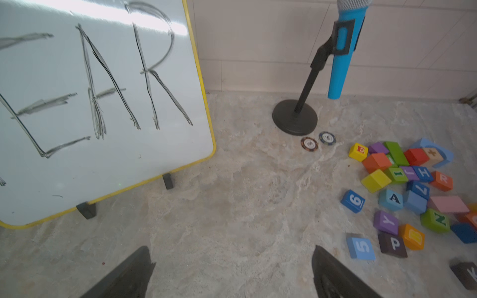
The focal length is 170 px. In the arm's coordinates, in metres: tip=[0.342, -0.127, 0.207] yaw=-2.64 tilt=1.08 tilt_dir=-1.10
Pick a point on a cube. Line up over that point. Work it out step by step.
Cube: at (353, 201)
Going straight down, the gripper lands at: (224, 270)
Gap right in the picture ≈ 0.235 m
Gap up in the picture ≈ 0.100 m
Picture right, in the arm's axes = (cos(yaw), sin(yaw)) = (cos(-2.64), sin(-2.64)) = (-0.877, -0.481)
Picture up, in the arm's axes = (-sin(yaw), cos(yaw)) = (0.481, -0.877)
Move = gap right × picture right + gap up × picture up = 0.235 × (-0.877, -0.481) + 0.100 × (0.481, -0.877) = (-0.158, -0.201) m
Goal = tip + move = (0.342, -0.127) + (-0.158, -0.201) = (0.184, -0.328) m
Length of the move = √((-0.158)² + (-0.201)²) = 0.256 m
Lined up already (within 0.02 m)? 0.256 ≥ 0.02, so no
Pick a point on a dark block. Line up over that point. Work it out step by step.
Dark block: at (391, 242)
Going straight down, the gripper lands at: (224, 270)
Gap right in the picture ≈ 0.274 m
Gap up in the picture ≈ 0.036 m
Picture right, in the arm's axes = (cos(yaw), sin(yaw)) = (cos(-2.64), sin(-2.64)) = (-0.877, -0.481)
Picture up, in the arm's axes = (-sin(yaw), cos(yaw)) = (0.481, -0.877)
Move = gap right × picture right + gap up × picture up = 0.274 × (-0.877, -0.481) + 0.036 × (0.481, -0.877) = (-0.223, -0.163) m
Goal = tip + move = (0.342, -0.127) + (-0.223, -0.163) = (0.119, -0.290) m
Length of the move = √((-0.223)² + (-0.163)²) = 0.276 m
Lined up already (within 0.02 m)? 0.276 ≥ 0.02, so no
